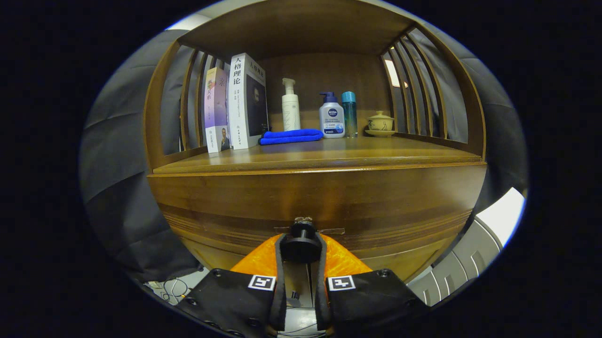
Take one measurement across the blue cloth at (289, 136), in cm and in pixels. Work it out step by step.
True size ≈ 13.3 cm
Opposite edges: (260, 138), (322, 134)
Apparent size = sqrt((322 - 260)^2 + (138 - 134)^2) = 62 px
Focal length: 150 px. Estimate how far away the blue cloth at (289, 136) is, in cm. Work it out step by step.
Distance from the camera = focal length * true size / apparent size = 150 * 13.3 / 62 = 32.2 cm
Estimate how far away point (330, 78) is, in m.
0.393
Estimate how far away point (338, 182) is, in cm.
13.8
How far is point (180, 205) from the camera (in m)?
0.169
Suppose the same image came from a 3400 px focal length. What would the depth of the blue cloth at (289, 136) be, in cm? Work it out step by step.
Distance from the camera = focal length * true size / apparent size = 3400 * 13.3 / 62 = 729.4 cm
